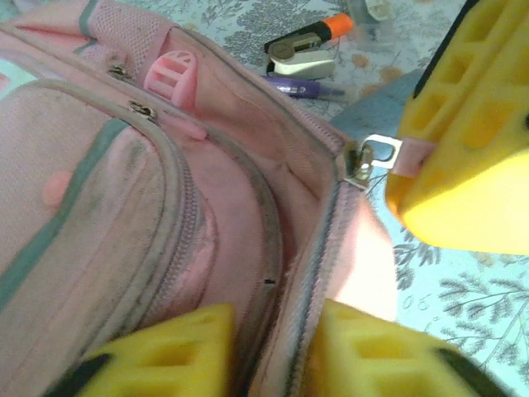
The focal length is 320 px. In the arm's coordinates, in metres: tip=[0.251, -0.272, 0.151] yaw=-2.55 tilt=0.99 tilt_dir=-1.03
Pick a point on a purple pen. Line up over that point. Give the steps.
Purple pen: pixel (297, 87)
Spot straight below the gripper: (273, 316)
Error right in the image ~ 0.036 m
Error up in the image ~ 0.233 m
Image right, in the arm's axes = (cos(yaw), sin(yaw)) = (cos(-2.55), sin(-2.55)) = (-0.830, -0.558)
Image up, in the arm's axes = (-sin(yaw), cos(yaw)) = (0.558, -0.830)
Move = error right * image right + error up * image up = 0.036 * (-0.830, -0.558) + 0.233 * (0.558, -0.830) = (0.100, -0.213) m
Target = tip + move = (0.251, -0.272) + (0.100, -0.213) = (0.351, -0.485) m
Distance to move = sqrt(0.100**2 + (-0.213)**2) = 0.235 m
Already lined up (within 0.02 m)? 0.235 >= 0.02, so no
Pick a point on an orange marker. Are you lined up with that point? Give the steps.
Orange marker: pixel (337, 25)
Spot straight below the gripper: (273, 316)
Error right in the image ~ 0.085 m
Error up in the image ~ 0.329 m
Image right, in the arm's axes = (cos(yaw), sin(yaw)) = (cos(-2.55), sin(-2.55)) = (-0.830, -0.558)
Image up, in the arm's axes = (-sin(yaw), cos(yaw)) = (0.558, -0.830)
Move = error right * image right + error up * image up = 0.085 * (-0.830, -0.558) + 0.329 * (0.558, -0.830) = (0.113, -0.321) m
Target = tip + move = (0.251, -0.272) + (0.113, -0.321) = (0.364, -0.593) m
Distance to move = sqrt(0.113**2 + (-0.321)**2) = 0.340 m
Lined up (within 0.02 m)? 0.340 >= 0.02, so no
